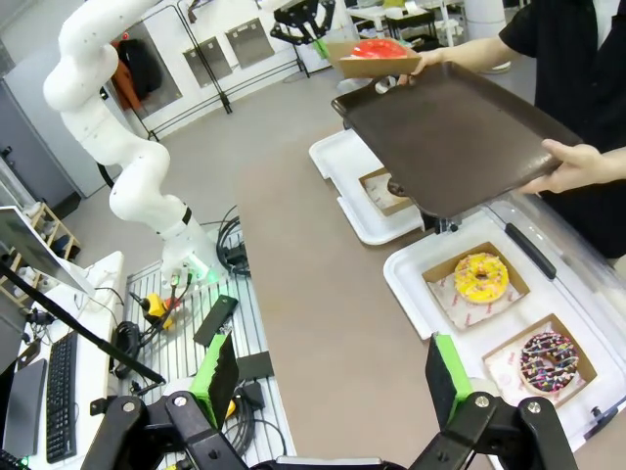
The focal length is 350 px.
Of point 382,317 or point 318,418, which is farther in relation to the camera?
point 382,317

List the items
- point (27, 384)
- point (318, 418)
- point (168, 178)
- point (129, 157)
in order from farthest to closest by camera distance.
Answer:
1. point (168, 178)
2. point (27, 384)
3. point (129, 157)
4. point (318, 418)

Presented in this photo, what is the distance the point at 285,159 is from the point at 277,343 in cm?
61.1

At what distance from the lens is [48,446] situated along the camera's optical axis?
65.7 centimetres

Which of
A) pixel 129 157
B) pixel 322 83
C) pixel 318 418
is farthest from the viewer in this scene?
pixel 322 83

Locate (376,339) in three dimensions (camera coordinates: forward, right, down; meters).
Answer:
(0.573, 0.105, 0.160)

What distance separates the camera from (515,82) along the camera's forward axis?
8.340 feet

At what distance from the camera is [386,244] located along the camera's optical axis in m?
0.700

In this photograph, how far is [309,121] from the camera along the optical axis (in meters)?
3.023

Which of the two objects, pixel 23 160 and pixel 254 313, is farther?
pixel 23 160

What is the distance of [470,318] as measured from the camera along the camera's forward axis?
526 millimetres

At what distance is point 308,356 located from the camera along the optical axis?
1.940 ft

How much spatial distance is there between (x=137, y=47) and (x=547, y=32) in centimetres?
424.3

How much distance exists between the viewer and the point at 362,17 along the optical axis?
2848mm

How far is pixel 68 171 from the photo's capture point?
3.815 m

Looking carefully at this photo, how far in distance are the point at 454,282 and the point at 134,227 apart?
296.3 centimetres

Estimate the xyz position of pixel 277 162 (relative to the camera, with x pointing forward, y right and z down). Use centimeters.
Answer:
(105.8, -11.0, -24.7)

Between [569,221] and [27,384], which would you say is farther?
[27,384]

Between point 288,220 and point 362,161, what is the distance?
0.250 metres

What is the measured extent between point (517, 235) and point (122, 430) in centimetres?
43.2

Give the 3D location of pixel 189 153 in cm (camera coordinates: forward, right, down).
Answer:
(346.3, -129.1, -93.5)

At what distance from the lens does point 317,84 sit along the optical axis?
360.0 cm

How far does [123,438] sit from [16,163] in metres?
5.258
